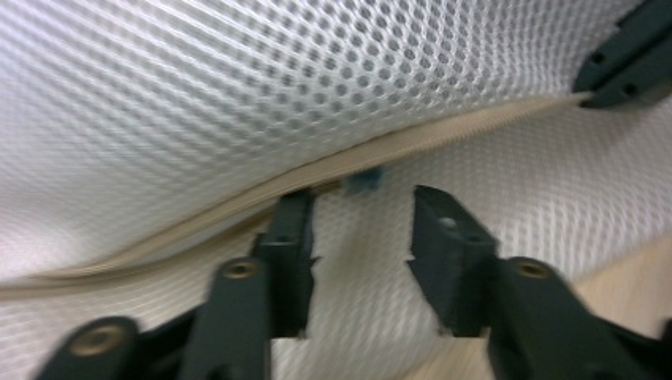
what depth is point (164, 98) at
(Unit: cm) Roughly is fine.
10 cm
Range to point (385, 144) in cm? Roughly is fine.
10 cm
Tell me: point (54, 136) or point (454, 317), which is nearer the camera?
point (454, 317)
